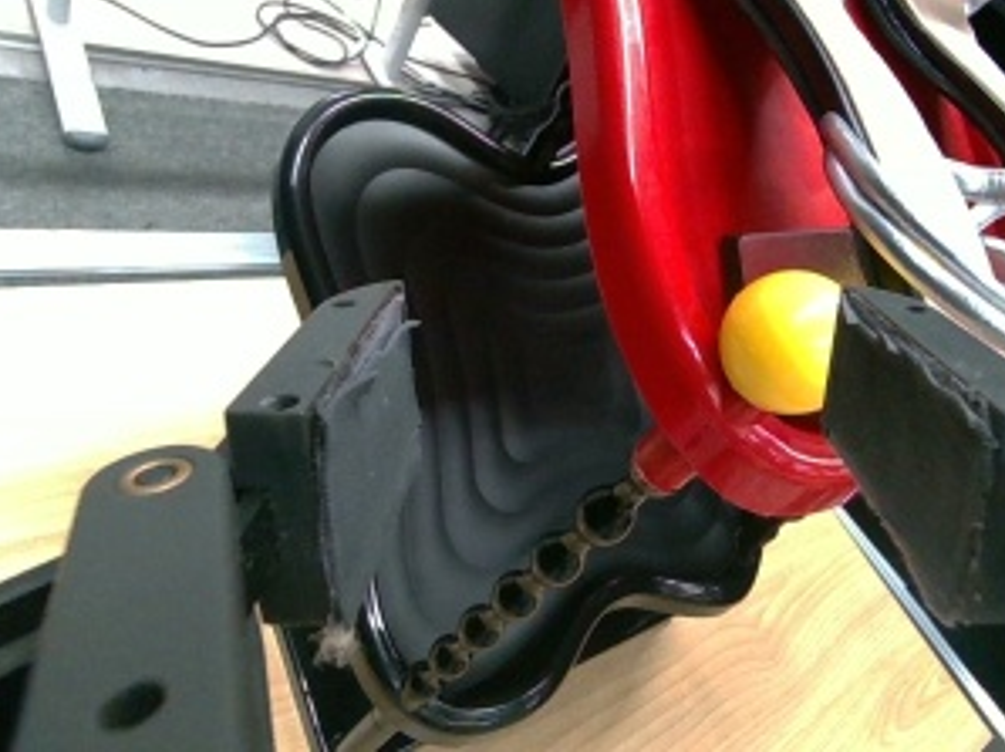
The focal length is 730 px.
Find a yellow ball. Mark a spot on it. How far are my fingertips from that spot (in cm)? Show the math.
Where the fingertips would meet: pixel (609, 315), depth ≈ 10.8 cm
Yellow ball: pixel (777, 325), depth ≈ 15.6 cm
Ahead = object depth − fingertip depth = 15.6 − 10.8 = 4.8 cm
Right of the fingertips ≈ 3.8 cm
Down from the fingertips ≈ 0.0 cm
Straight-line distance = √(ahead² + right² + down²) = √(4.8² + 3.8² + 0.0²) = 6.1 cm
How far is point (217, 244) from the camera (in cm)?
132.8
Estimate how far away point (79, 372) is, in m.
0.421
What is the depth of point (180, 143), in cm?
145.1
